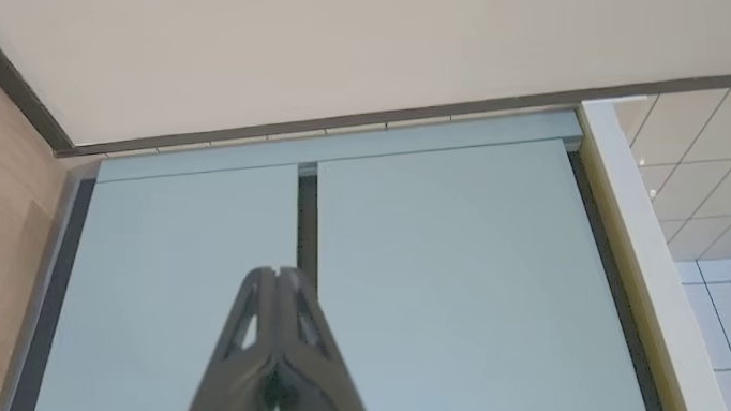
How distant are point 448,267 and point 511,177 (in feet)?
0.566

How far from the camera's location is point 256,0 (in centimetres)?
69.8

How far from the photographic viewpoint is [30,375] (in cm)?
71.7

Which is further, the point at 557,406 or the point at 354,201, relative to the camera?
the point at 354,201

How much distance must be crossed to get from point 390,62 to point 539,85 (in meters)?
0.224

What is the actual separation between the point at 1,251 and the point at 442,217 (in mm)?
669

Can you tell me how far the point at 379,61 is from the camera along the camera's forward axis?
77.4 centimetres

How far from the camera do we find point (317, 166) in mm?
846

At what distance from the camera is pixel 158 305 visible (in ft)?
2.349

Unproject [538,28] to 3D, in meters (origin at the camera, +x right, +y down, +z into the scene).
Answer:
(0.228, -0.237, 0.743)

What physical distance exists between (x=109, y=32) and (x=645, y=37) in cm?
74.7

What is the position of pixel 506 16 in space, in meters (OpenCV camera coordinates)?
(0.184, -0.249, 0.728)

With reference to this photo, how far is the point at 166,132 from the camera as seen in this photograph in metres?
0.868

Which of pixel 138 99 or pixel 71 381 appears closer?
pixel 71 381

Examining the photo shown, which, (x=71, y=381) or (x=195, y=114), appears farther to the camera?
(x=195, y=114)

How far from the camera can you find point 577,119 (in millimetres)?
842

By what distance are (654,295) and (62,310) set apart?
788 millimetres

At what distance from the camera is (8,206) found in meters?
0.759

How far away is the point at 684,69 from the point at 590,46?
0.492 feet

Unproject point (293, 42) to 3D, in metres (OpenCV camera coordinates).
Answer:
(-0.104, -0.234, 0.748)

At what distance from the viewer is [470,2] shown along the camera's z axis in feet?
2.335
